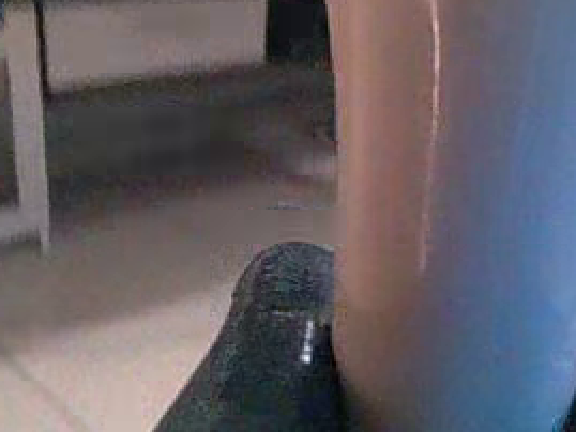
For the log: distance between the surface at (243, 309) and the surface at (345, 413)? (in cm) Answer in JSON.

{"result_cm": 1.2}

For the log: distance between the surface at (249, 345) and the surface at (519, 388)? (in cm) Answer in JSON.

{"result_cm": 2.0}

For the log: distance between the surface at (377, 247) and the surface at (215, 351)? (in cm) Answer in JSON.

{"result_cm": 1.7}

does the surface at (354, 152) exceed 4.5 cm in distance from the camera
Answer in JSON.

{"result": true}

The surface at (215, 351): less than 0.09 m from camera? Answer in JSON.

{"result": true}

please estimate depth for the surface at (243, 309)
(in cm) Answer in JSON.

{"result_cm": 7.2}

